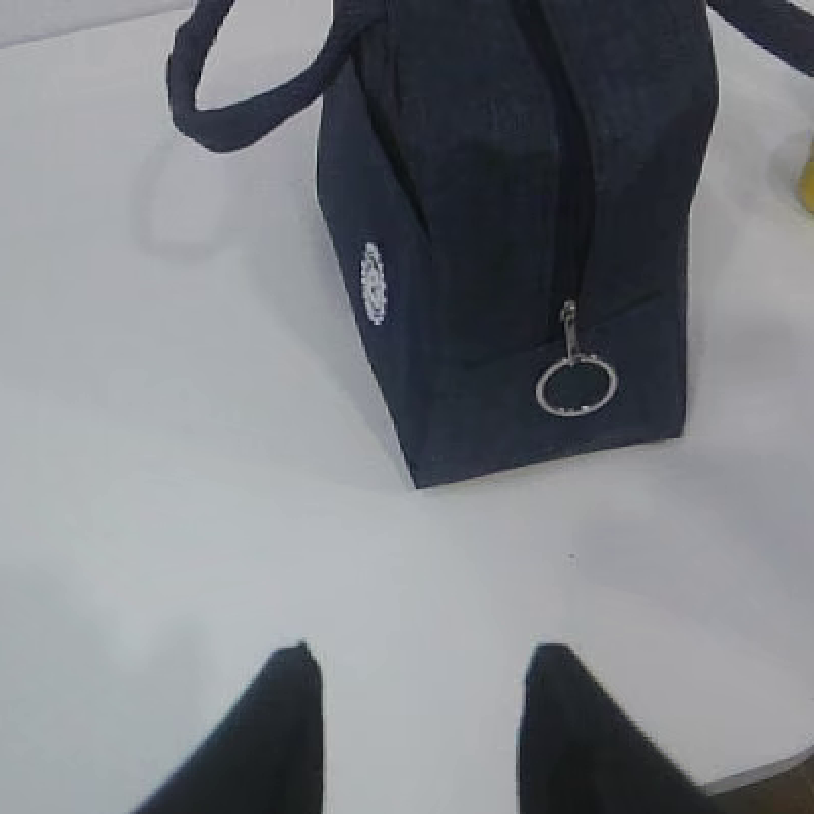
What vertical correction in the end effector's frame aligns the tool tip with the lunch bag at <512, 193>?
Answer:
40 mm up
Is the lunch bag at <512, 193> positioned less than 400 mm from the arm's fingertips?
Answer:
yes
